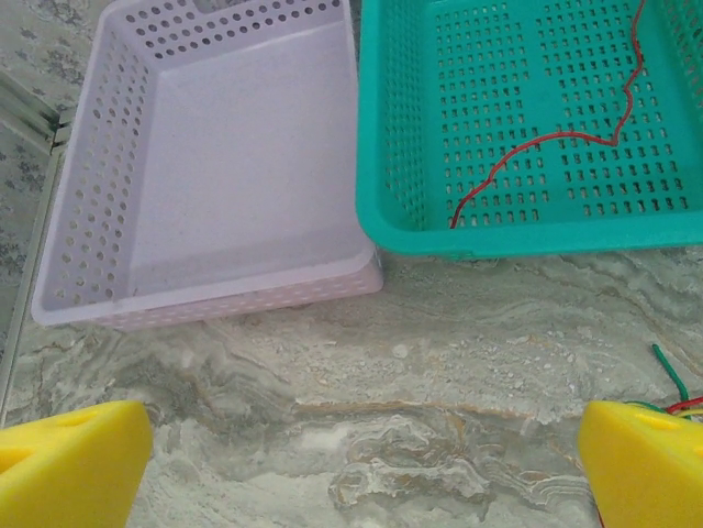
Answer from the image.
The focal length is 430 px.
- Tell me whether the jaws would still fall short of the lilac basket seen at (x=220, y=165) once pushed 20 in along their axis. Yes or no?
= No.
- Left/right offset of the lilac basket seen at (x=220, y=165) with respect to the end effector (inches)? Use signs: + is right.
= -5.5
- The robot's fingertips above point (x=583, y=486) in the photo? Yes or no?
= Yes.
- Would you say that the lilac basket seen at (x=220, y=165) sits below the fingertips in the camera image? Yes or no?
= No.
